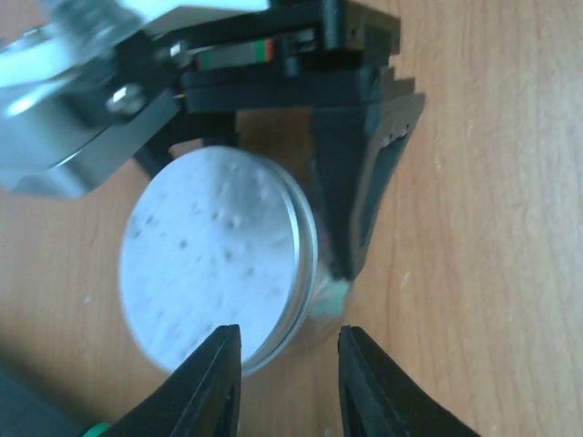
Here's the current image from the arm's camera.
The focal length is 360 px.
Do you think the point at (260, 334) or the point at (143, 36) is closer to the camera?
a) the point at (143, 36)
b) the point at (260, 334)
a
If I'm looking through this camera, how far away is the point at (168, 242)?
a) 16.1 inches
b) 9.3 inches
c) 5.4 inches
c
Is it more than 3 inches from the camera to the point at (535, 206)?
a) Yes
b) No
a
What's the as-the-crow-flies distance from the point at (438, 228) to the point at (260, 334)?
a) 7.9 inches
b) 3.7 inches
b
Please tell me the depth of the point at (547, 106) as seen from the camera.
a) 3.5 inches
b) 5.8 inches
b
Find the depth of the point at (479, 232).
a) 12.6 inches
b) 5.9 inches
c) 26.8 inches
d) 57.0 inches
b
